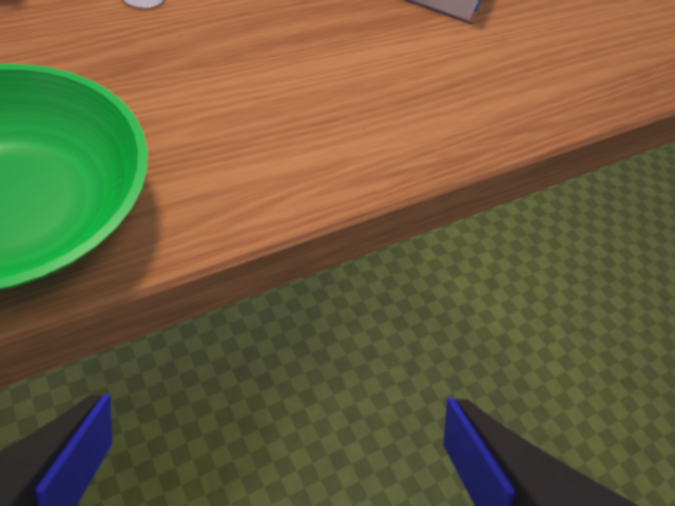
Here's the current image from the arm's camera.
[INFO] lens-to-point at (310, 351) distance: 118 centimeters
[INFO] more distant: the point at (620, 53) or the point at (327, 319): the point at (327, 319)
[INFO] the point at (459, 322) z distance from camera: 129 centimeters
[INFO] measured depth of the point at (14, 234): 17 centimeters
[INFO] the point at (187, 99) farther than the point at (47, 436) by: 14 centimeters
